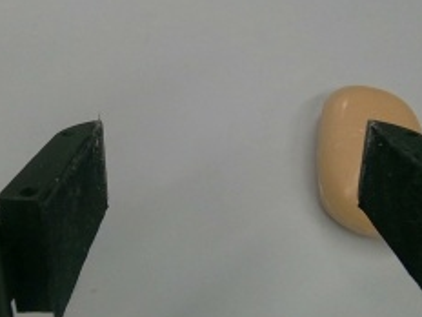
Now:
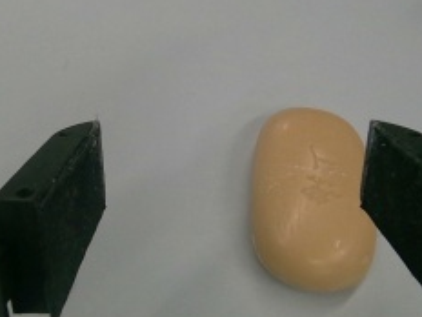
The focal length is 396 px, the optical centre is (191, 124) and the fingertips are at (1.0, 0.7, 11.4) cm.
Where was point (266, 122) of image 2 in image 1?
[329, 97]
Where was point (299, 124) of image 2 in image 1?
[358, 100]
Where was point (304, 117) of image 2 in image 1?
[363, 94]
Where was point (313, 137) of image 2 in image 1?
[372, 109]
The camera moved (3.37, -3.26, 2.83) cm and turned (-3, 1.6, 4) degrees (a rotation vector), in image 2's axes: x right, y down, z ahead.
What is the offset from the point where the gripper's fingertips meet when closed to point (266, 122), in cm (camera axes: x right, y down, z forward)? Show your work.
Match in image 1: (329, 97)
Lens distortion: small
Corrected for the turn = (329, 97) rotated by (3, -1.6, -4) degrees = (315, 67)
Disparity in y = 67 - 122 = -55 px
Pixels from centre = 67 - 124 = -57 px
Depth = (focal length × move down - pixels from centre × move ahead) / disparity = (396 × (-3.26) - (-57) × 2.83) / (-55) = (-1290.96 - (-161.31)) / (-55) = -1129.65 / (-55) = 20.5 cm
Right of the camera = (x - centre x) × depth / focal length = (266 - 191) × 20.5 / 396 = 3.9 cm
Down from the camera = (y - centre y) × depth / focal length = (122 - 124) × 20.5 / 396 = -0.1 cm
From the fingertips = (right, down, depth) - fingertips = (3.9, -0.1, 20.5) - (1.0, 0.7, 11.4) = (2.9, -0.8, 9.1) cm
If I closed now, would that point be between the fingertips? no
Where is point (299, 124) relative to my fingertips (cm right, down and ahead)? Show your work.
Match in image 1: (358, 100)
Lens distortion: small
Corrected for the turn = (358, 100) rotated by (3, -1.6, -4) degrees = (343, 68)
Disparity in y = 68 - 124 = -56 px
Pixels from centre = 68 - 124 = -56 px
Depth = (focal length × move down - pixels from centre × move ahead) / disparity = (396 × (-3.26) - (-56) × 2.83) / (-56) = (-1290.96 - (-158.48)) / (-56) = -1132.48 / (-56) = 20.2 cm
Right of the camera = (x - centre x) × depth / focal length = (299 - 191) × 20.2 / 396 = 5.5 cm
Down from the camera = (y - centre y) × depth / focal length = (124 - 124) × 20.2 / 396 = 0.0 cm
From the fingertips = (right, down, depth) - fingertips = (5.5, 0.0, 20.2) - (1.0, 0.7, 11.4) = (4.5, -0.7, 8.8) cm
If I closed now, would that point be between the fingertips? no
